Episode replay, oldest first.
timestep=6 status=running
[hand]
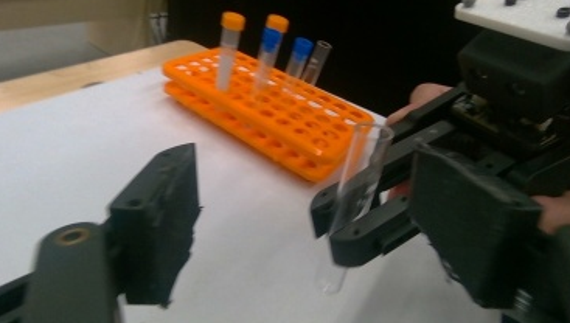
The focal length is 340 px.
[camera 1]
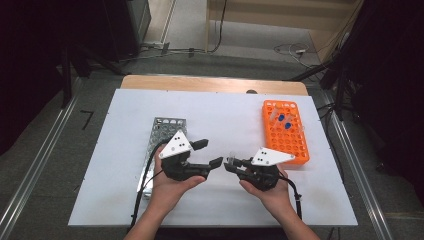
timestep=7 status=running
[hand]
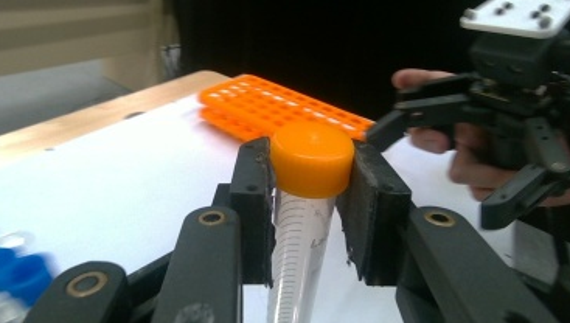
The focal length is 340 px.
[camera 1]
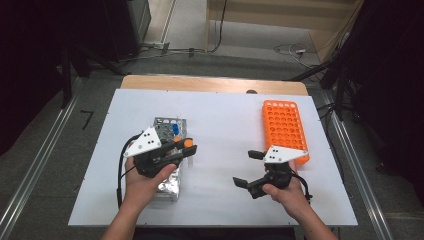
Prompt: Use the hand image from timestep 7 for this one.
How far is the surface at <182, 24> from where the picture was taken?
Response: Roughly 1389 millimeters.

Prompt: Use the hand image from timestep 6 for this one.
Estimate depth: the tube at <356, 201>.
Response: Roughly 149 millimeters.

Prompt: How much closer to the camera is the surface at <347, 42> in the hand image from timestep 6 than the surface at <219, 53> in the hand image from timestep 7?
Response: 392 millimeters.

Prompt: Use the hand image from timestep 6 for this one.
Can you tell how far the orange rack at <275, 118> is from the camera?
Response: Roughly 355 millimeters.

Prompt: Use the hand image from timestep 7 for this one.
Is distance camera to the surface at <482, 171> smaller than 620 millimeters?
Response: Yep.

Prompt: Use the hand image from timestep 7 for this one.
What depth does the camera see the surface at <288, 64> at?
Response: Roughly 1306 millimeters.

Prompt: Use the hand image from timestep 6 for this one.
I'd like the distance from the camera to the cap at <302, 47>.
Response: Roughly 323 millimeters.

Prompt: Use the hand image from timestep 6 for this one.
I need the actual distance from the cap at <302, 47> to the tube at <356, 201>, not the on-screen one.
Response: Roughly 216 millimeters.

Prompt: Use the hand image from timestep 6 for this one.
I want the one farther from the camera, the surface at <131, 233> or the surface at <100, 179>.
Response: The surface at <100, 179>.

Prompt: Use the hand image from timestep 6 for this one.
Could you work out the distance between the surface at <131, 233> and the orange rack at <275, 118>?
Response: Roughly 293 millimeters.

